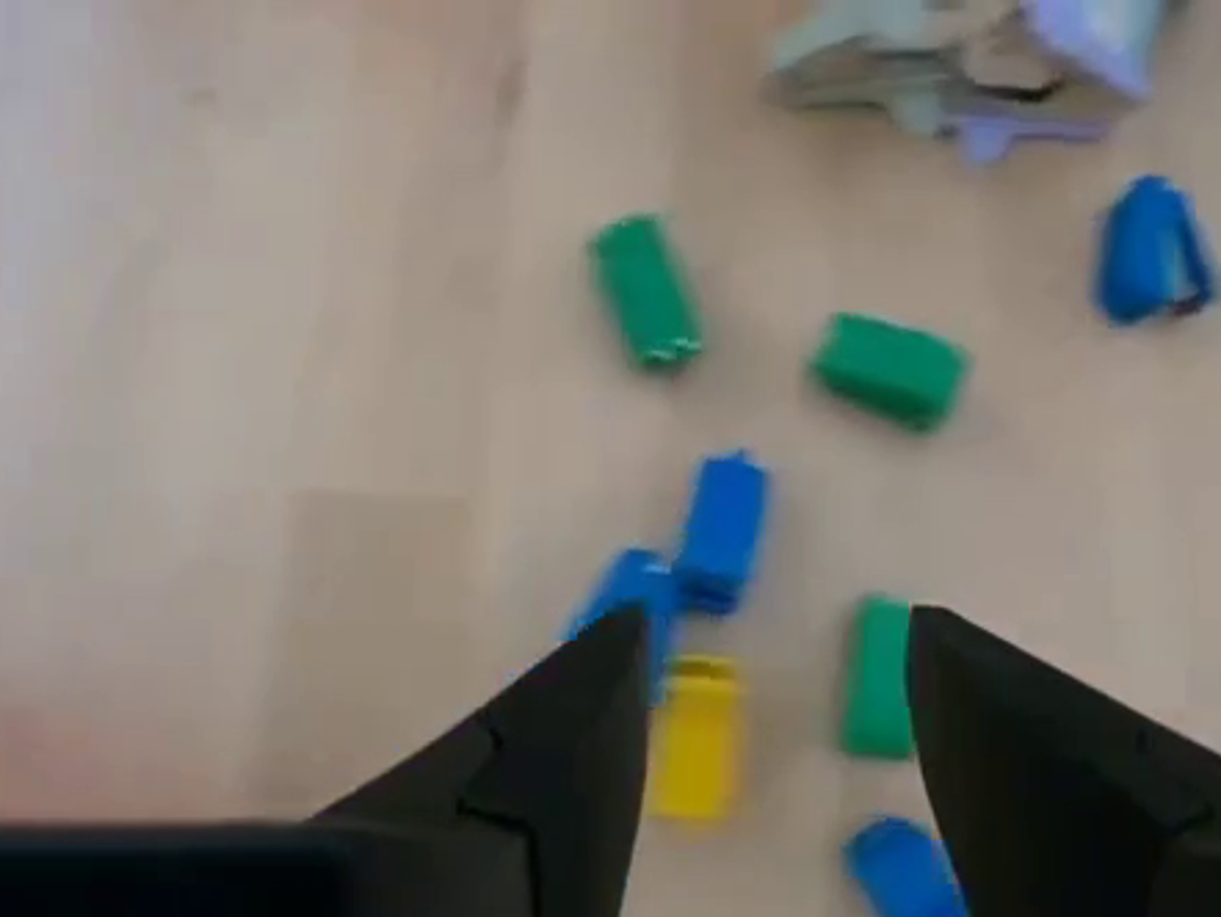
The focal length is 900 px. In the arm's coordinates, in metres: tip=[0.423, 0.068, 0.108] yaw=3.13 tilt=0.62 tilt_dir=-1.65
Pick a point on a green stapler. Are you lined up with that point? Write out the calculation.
Green stapler: pixel (877, 678)
Going straight down, the gripper lands at: (732, 691)
Gap right in the image ≈ 0.034 m
Gap up in the image ≈ 0.003 m
Image right, in the arm's axes = (cos(yaw), sin(yaw)) = (cos(3.13), sin(3.13)) = (-1.000, 0.012)
Image up, in the arm's axes = (-sin(yaw), cos(yaw)) = (-0.012, -1.000)
Move = gap right * image right + gap up * image up = 0.034 * (-1.000, 0.012) + 0.003 * (-0.012, -1.000) = (-0.034, -0.003) m
New position = tip + move = (0.423, 0.068) + (-0.034, -0.003) = (0.389, 0.065) m
Distance to move = sqrt((-0.034)^2 + (-0.003)^2) = 0.034 m
Lined up (within 0.02 m)? 0.034 >= 0.02, so no
